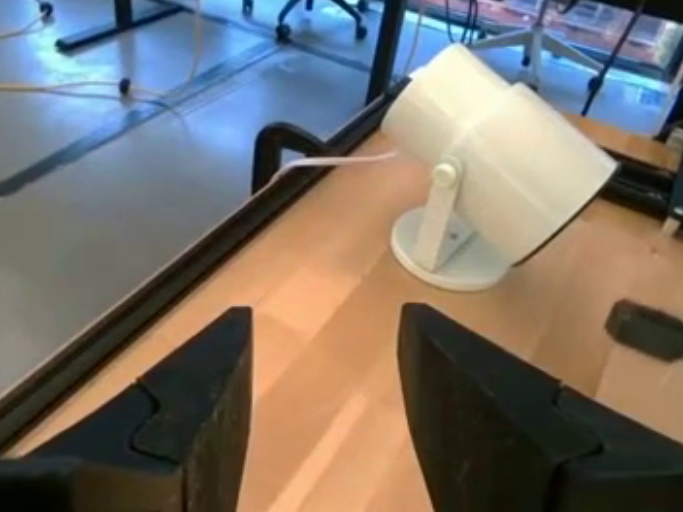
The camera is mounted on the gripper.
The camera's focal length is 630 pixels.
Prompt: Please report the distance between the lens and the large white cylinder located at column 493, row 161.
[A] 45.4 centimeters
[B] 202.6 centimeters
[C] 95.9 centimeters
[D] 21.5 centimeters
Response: [A]

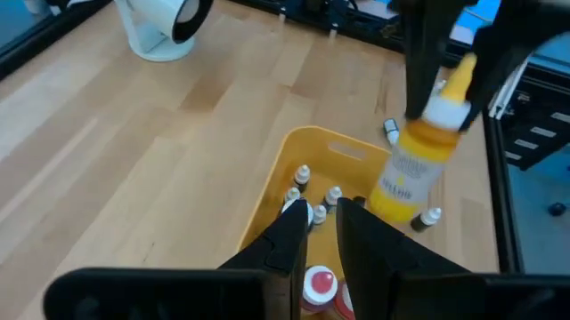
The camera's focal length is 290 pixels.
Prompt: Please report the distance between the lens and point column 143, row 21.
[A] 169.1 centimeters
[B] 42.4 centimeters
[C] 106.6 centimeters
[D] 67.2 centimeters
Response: [B]

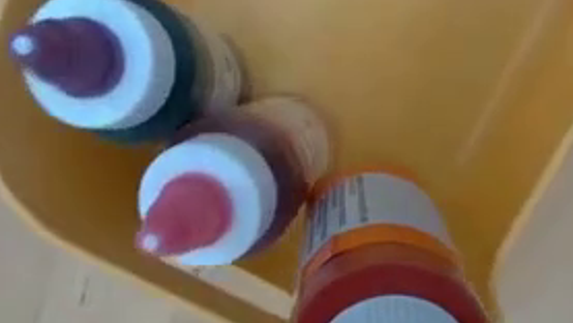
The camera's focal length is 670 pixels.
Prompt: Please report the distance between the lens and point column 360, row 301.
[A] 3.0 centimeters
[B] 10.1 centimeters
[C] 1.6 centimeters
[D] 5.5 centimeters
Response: [B]

